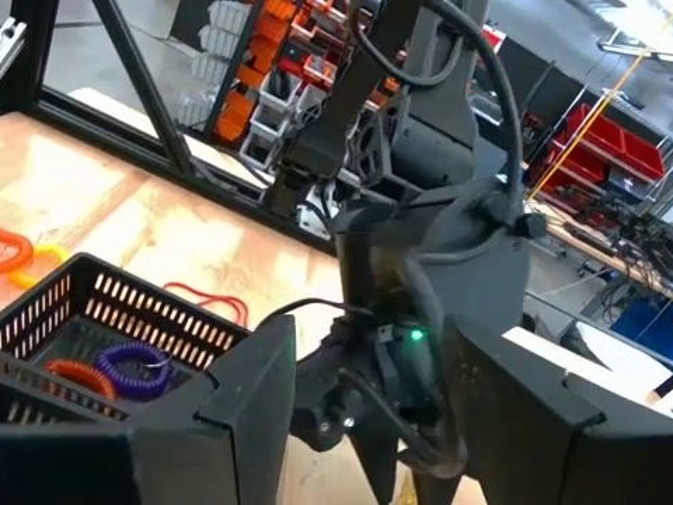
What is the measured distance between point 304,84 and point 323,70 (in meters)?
0.119

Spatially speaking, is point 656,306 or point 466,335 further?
point 656,306

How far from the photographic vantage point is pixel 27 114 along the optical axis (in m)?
0.562

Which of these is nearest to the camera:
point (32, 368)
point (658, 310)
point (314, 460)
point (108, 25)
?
point (32, 368)

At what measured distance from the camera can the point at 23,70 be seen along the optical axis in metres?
0.534

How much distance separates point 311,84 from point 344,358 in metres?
2.183

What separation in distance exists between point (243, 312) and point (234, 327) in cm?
10.4

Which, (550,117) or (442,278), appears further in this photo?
(550,117)

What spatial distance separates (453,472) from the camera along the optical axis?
241 mm

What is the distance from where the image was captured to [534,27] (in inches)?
167.23

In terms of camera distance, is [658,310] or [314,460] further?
[658,310]

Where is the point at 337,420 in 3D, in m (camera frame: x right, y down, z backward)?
(0.000, 0.091, -0.245)

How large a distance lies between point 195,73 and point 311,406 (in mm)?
2652

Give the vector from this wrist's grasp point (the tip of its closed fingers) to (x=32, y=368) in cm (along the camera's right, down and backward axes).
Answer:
(-18.3, 4.8, -14.6)

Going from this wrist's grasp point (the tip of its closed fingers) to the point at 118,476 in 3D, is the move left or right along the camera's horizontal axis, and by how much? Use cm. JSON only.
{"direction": "left", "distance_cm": 2.5}

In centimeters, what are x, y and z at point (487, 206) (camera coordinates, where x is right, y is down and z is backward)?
(7.2, -2.2, -21.9)

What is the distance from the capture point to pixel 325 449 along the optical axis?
25.0 centimetres

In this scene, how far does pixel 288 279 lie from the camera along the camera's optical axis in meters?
0.556

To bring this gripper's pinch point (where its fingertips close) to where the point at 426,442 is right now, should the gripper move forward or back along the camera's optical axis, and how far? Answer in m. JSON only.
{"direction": "forward", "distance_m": 0.136}

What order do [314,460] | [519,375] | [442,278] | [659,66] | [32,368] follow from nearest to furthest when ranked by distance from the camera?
[519,375], [442,278], [32,368], [314,460], [659,66]

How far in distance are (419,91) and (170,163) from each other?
41.7 cm

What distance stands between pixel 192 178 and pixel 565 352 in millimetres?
483

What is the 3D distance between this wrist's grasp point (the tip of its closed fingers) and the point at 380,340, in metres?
0.166

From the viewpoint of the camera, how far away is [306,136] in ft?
1.848

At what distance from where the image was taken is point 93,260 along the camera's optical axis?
0.341 m

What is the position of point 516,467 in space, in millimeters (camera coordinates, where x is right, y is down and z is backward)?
(29, 35, -73)

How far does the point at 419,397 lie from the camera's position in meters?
0.257
